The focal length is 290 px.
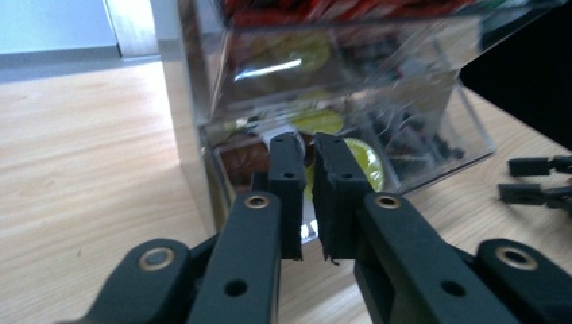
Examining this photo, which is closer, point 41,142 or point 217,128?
point 217,128

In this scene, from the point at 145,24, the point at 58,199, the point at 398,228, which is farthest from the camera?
the point at 145,24

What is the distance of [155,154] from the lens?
0.329 m

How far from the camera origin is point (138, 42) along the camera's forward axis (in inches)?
69.42

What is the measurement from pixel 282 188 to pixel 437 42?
17.2 cm

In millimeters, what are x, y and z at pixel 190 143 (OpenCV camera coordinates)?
(-70, -13, 214)

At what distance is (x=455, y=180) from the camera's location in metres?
0.366

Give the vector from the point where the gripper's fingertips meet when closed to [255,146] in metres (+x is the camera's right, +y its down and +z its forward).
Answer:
(-0.028, -0.007, 0.114)

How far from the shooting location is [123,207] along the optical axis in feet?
0.914

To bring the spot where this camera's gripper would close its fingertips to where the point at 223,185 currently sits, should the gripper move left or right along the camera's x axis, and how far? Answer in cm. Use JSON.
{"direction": "left", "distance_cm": 4.5}

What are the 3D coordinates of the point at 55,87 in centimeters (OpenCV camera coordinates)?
(-30.8, -10.1, 38.9)

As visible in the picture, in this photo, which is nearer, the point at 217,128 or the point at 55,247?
the point at 217,128

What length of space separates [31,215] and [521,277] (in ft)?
1.125

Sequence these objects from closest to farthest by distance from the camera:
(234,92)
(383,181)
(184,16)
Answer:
(184,16), (234,92), (383,181)

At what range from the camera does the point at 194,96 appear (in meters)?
0.164

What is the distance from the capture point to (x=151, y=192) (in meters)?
0.294

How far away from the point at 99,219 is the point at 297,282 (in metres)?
0.189

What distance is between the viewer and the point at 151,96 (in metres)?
0.402

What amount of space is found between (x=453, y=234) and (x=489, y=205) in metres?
0.076

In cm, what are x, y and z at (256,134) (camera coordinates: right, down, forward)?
(-2.2, -2.1, 22.1)

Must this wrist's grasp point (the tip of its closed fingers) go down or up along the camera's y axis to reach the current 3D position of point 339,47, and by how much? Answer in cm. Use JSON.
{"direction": "up", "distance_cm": 5.4}

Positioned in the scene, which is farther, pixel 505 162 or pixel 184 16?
pixel 505 162

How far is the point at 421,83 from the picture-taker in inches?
11.51

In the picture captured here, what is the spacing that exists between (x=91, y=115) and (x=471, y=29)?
1.317ft

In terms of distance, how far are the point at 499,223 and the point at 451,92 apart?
0.159m

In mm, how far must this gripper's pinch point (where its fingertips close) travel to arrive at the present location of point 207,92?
77

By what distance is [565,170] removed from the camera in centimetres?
34.0
